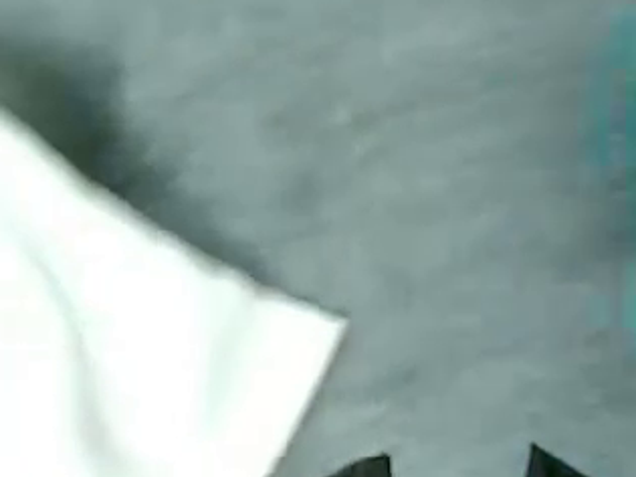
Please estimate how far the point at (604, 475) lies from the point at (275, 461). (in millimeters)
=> approx. 96 millimetres
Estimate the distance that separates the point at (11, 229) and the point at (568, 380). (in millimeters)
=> approx. 158 millimetres
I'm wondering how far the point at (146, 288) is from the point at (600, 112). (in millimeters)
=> approx. 137 millimetres
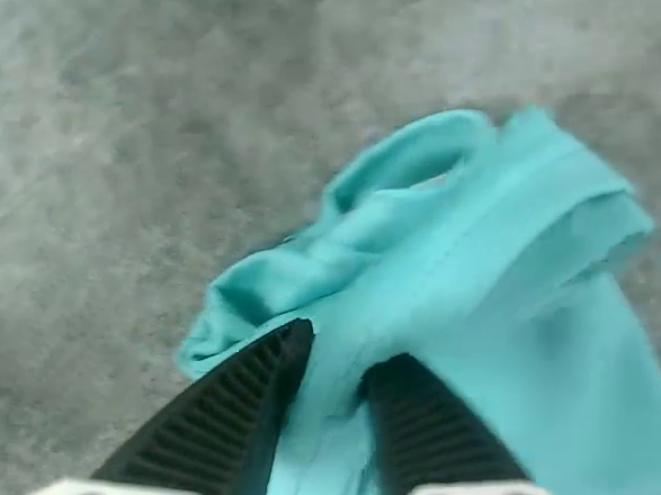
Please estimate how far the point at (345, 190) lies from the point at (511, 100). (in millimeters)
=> approx. 57 millimetres
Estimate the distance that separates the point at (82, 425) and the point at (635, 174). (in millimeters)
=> approx. 217 millimetres
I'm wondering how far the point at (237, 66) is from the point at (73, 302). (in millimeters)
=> approx. 99 millimetres
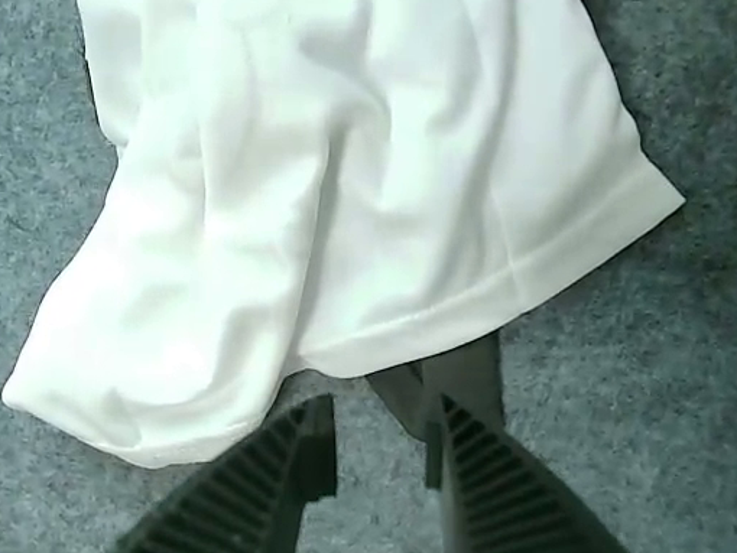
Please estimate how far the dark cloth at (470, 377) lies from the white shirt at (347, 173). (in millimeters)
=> approx. 84 millimetres
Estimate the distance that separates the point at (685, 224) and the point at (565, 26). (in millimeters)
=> approx. 79 millimetres
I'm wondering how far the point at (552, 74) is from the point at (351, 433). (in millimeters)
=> approx. 144 millimetres
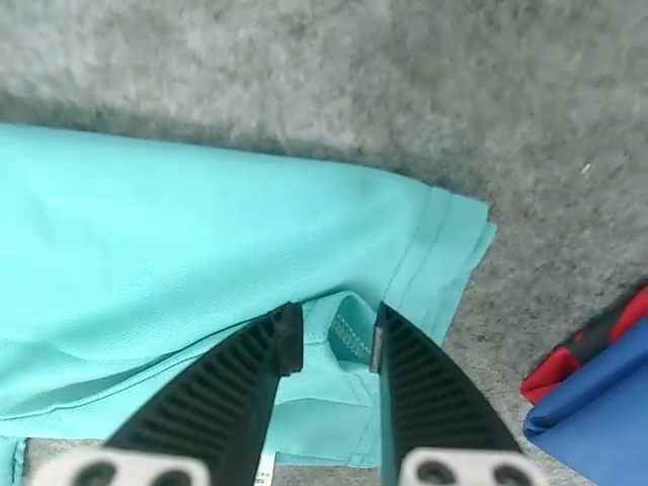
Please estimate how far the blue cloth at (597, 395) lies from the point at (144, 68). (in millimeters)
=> approx. 190 millimetres
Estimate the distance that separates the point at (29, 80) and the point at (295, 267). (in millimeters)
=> approx. 103 millimetres
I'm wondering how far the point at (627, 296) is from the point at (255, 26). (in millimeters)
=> approx. 163 millimetres
